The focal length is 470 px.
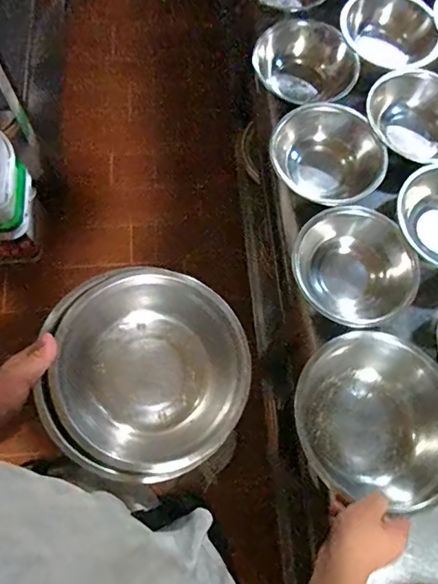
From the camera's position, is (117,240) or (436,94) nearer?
(436,94)

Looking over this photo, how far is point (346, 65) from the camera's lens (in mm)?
873

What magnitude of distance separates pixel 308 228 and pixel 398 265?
148 mm

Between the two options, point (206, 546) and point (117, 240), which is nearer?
point (206, 546)

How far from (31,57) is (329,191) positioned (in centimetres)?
106.5

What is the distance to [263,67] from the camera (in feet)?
2.982

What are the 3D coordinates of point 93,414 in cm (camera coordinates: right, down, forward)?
(-14.8, 14.4, 54.9)

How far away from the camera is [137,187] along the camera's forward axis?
1622 mm

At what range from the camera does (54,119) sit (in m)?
1.520

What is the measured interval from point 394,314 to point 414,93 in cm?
43.3

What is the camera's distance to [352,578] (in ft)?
1.616

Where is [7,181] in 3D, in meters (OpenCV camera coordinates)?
(-0.607, -0.317, 1.339)

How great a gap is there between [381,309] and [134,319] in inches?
15.08

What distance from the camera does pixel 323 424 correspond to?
0.682 metres

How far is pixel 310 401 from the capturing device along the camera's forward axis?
0.680 metres

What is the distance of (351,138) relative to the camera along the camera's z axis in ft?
2.520

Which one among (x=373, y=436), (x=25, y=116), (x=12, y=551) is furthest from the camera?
(x=25, y=116)

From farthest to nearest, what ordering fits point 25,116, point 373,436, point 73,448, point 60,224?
point 60,224 > point 25,116 > point 373,436 > point 73,448

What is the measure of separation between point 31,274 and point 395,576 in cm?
142.9

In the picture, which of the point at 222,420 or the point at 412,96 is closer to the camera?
the point at 222,420

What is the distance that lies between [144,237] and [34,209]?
0.396 m

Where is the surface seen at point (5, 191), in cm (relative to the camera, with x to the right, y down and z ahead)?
(-60.2, -28.3, 131.8)

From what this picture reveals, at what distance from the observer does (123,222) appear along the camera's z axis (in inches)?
64.76
